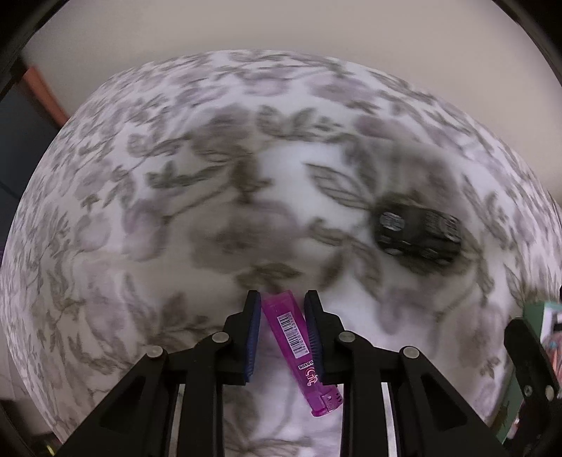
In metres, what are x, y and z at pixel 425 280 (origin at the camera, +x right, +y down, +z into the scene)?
(0.102, 0.027, 0.125)

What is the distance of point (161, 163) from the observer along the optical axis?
0.169 m

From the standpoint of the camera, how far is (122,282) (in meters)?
0.129

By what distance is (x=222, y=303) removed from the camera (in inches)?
5.04

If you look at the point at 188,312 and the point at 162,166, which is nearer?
the point at 188,312

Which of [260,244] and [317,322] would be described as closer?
[317,322]

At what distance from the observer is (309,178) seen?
15.3 centimetres

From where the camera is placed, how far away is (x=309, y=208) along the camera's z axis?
0.146 metres

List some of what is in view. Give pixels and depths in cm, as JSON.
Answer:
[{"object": "floral bedspread", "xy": [176, 211], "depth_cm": 15.1}]

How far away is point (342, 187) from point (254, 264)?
0.083 m

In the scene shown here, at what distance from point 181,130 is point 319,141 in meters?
0.137

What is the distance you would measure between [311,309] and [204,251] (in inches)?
3.24

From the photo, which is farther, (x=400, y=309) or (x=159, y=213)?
(x=159, y=213)

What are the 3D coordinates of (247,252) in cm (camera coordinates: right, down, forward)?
(-2.1, 0.7, 13.8)

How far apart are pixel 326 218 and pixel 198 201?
9.4cm

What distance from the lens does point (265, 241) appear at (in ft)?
0.460

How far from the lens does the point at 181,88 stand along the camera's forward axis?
21.4 cm

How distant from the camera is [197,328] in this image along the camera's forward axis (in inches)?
4.87
